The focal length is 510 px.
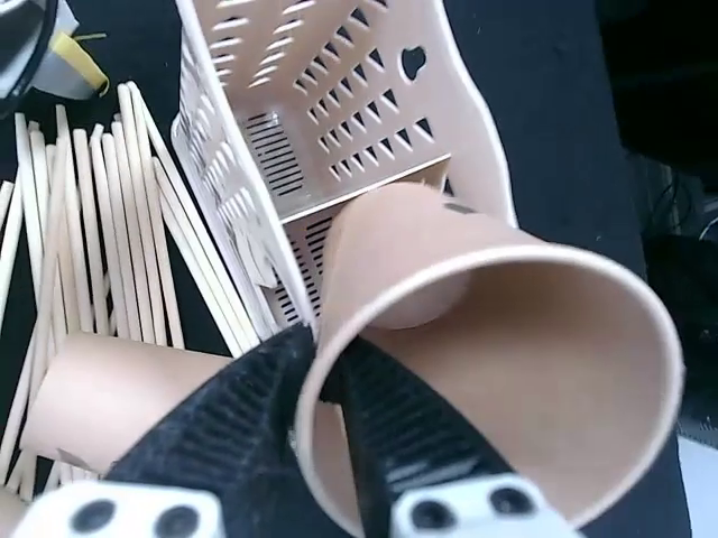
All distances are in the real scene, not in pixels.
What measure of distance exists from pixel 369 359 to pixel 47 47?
18.9cm

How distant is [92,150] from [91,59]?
43 mm

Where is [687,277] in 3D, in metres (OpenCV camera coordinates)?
(0.493, 0.023, 0.752)

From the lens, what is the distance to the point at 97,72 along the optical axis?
248 millimetres

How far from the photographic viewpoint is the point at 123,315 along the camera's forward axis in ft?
0.861

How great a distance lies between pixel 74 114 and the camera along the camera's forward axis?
25.6 centimetres

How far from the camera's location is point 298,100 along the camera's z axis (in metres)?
0.287

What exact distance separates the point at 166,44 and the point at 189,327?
0.495ft

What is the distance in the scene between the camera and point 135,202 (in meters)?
0.263

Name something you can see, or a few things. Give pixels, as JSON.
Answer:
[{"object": "brown paper cup", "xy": [505, 370]}, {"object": "basket", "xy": [338, 102]}]

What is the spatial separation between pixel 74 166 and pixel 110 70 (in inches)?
2.06

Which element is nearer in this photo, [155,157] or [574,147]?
[155,157]

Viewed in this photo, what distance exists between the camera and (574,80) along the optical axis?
14.37 inches

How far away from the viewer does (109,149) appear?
0.257 meters

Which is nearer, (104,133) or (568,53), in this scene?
(104,133)

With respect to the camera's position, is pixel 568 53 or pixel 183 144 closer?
pixel 183 144

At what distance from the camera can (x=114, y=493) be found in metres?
0.078

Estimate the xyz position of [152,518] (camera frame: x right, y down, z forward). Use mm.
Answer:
(-29, 37, 75)
